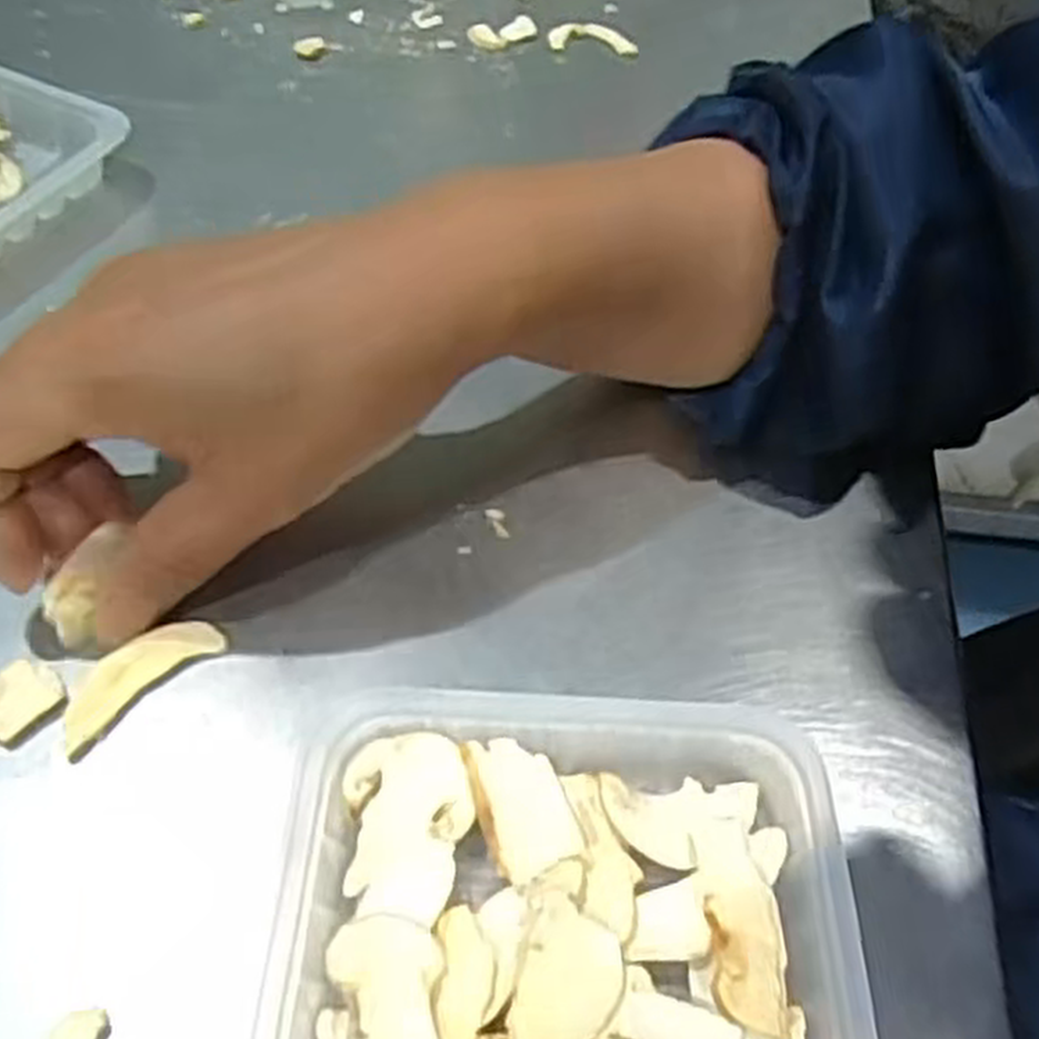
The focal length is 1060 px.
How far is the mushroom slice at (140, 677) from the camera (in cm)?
28.2
